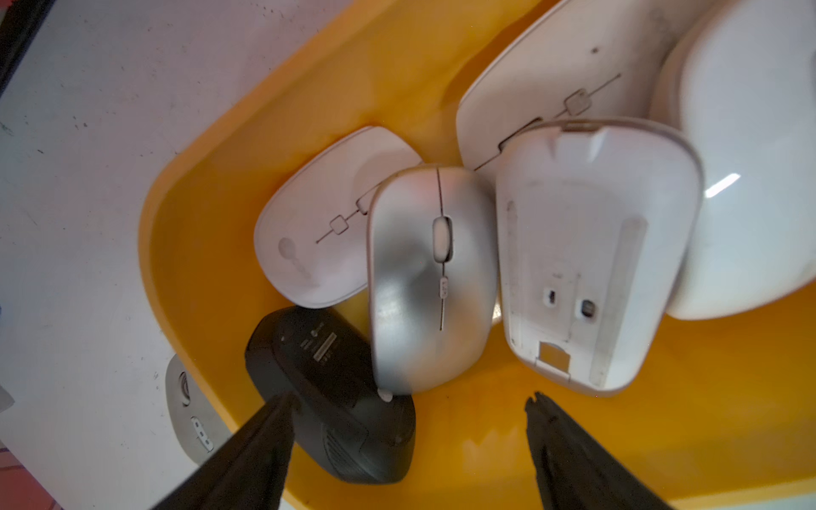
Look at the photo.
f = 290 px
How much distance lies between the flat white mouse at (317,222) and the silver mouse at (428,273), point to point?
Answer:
I'd say 54 mm.
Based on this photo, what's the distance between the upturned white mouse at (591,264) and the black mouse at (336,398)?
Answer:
approx 112 mm
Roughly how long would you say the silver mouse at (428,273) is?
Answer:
It measures roughly 97 mm.
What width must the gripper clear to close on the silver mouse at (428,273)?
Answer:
About 55 mm, judging by the image.
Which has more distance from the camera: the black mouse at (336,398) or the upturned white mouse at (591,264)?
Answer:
It's the black mouse.
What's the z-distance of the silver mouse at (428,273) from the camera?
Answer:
That's 118 mm.
